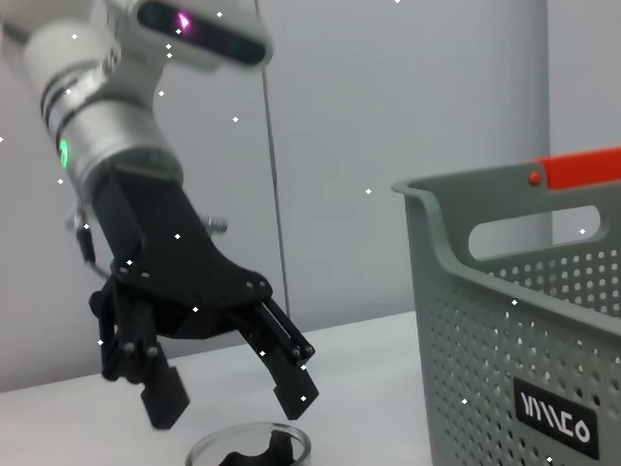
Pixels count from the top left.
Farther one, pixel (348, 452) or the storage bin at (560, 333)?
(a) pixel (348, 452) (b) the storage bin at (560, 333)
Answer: a
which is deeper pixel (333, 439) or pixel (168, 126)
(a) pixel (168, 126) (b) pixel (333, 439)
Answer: a
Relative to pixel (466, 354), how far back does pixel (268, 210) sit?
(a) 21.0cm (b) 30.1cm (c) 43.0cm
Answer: c
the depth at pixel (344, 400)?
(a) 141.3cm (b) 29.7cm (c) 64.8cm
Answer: c
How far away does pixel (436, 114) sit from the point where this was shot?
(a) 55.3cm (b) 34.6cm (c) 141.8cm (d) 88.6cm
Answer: d
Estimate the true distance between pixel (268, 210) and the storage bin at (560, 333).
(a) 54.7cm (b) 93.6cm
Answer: a
